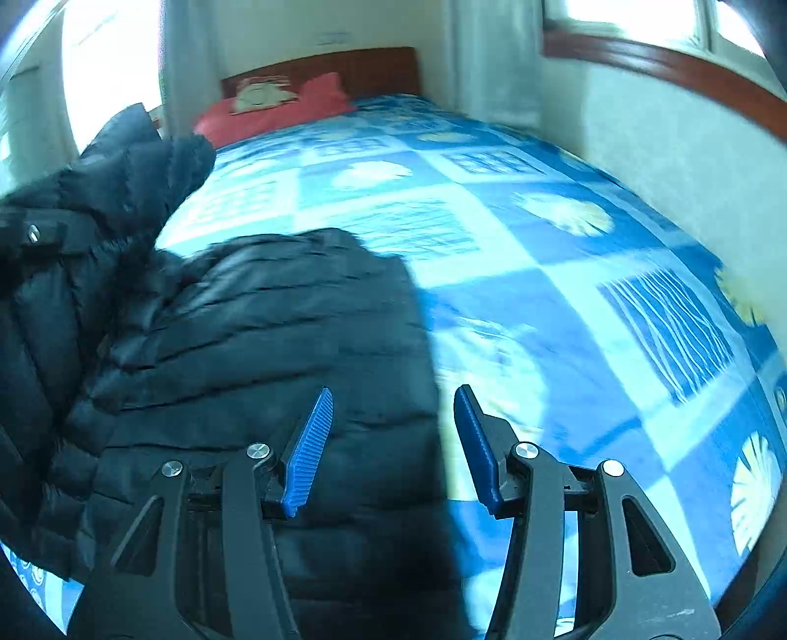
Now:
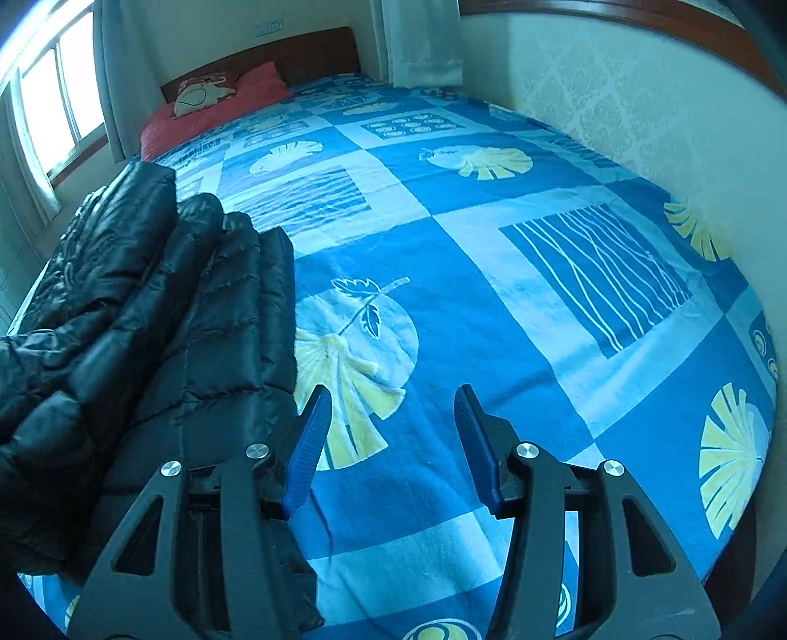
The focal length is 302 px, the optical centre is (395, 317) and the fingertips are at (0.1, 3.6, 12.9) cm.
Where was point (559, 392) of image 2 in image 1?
[644, 434]
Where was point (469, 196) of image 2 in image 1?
[566, 250]
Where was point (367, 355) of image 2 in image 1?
[504, 395]
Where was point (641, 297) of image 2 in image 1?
[698, 357]
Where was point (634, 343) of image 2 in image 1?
[693, 397]
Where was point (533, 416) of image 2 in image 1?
[626, 454]
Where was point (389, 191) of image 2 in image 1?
[495, 234]
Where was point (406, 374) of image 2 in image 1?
[539, 415]
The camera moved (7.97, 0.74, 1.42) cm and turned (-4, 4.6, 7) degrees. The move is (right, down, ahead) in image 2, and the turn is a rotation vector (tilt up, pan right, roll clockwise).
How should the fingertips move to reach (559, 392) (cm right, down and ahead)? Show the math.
Match in image 1: (644, 434)
Lens distortion: too large to triangulate
Estimated depth ~ 15.3 cm
Right of the camera ~ 9.6 cm
Down from the camera ~ 4.4 cm
Offset = (right, down, depth) - fingertips = (9.6, 4.4, 15.3) - (0.1, 3.6, 12.9) = (9.5, 0.8, 2.4) cm
Between the fingers? no
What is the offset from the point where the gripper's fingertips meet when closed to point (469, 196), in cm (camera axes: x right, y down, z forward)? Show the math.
Match in image 1: (566, 250)
Lens distortion: too large to triangulate
Estimated depth ~ 28.4 cm
Right of the camera ~ 7.6 cm
Down from the camera ~ -12.4 cm
Offset = (right, down, depth) - fingertips = (7.6, -12.4, 28.4) - (0.1, 3.6, 12.9) = (7.5, -16.0, 15.5) cm
Between the fingers? no
